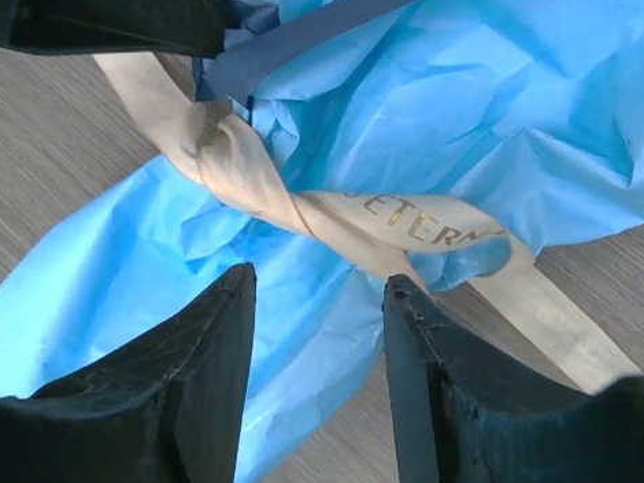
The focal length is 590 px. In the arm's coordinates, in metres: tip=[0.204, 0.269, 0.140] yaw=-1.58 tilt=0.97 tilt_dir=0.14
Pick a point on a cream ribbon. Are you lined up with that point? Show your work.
Cream ribbon: at (374, 227)
Going straight down, the gripper lands at: (353, 276)
Offset right in the picture ≈ 0.010 m
Offset up in the picture ≈ 0.015 m
Picture right, in the arm's axes = (cos(yaw), sin(yaw)) = (cos(-1.58), sin(-1.58)) = (-0.009, -1.000)
Picture up, in the arm's axes = (-sin(yaw), cos(yaw)) = (1.000, -0.009)
Move = offset right · picture right + offset up · picture up = 0.010 · (-0.009, -1.000) + 0.015 · (1.000, -0.009) = (0.015, -0.010) m
Target = tip + move = (0.204, 0.269) + (0.015, -0.010) = (0.219, 0.259) m
Length of the move = √(0.015² + (-0.010)²) = 0.018 m
Lined up (within 0.02 m)? 0.018 < 0.02, so yes
